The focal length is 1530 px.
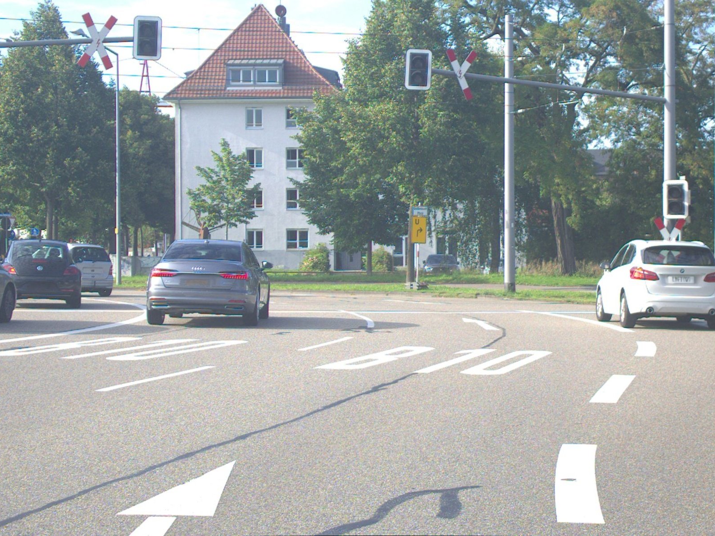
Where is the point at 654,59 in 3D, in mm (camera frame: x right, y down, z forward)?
(10778, -7536, 55583)

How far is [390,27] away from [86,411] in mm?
40358

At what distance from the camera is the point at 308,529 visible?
26.5 feet

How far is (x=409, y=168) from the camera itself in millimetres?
60673

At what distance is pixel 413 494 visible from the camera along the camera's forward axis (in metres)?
9.13

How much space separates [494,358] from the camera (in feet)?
63.8

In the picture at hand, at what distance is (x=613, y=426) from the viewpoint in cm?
1252

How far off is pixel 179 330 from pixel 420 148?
2729 centimetres

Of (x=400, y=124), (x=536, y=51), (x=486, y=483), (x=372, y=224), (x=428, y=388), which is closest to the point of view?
(x=486, y=483)

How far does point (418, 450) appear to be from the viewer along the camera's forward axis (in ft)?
35.9

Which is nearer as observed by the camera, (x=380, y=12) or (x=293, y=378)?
(x=293, y=378)

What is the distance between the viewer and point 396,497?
891 centimetres

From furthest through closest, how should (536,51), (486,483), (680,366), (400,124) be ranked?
(536,51), (400,124), (680,366), (486,483)

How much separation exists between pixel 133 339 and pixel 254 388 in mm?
7540

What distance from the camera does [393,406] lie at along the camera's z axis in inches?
547

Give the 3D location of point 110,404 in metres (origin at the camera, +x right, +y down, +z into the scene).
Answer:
(-2.19, 1.20, 13.59)

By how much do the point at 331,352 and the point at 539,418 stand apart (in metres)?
7.24

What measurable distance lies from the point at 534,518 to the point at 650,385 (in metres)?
7.84

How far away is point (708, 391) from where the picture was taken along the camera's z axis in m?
15.5

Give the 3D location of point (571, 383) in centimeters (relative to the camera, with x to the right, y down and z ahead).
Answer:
(225, 121, 1606)

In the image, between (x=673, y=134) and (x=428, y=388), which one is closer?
(x=428, y=388)

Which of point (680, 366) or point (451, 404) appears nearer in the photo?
point (451, 404)

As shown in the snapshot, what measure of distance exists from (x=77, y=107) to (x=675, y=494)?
5742 cm
